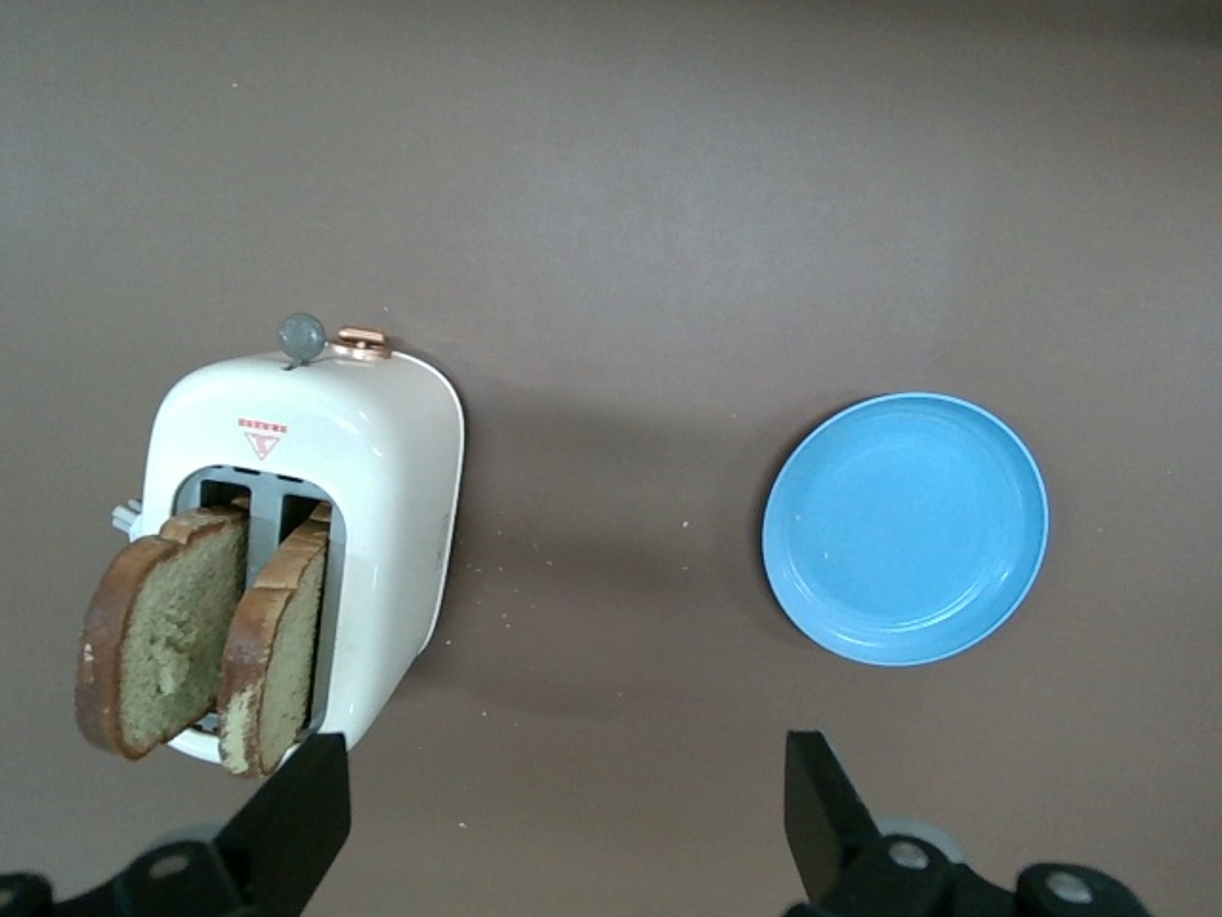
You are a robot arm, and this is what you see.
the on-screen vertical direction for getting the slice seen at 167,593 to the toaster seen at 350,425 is up
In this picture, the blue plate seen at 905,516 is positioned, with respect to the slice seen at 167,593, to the right.
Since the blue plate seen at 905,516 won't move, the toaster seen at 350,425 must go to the right in the image to meet it.
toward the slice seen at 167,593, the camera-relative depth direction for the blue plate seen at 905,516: closer
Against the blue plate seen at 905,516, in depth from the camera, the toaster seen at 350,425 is closer.
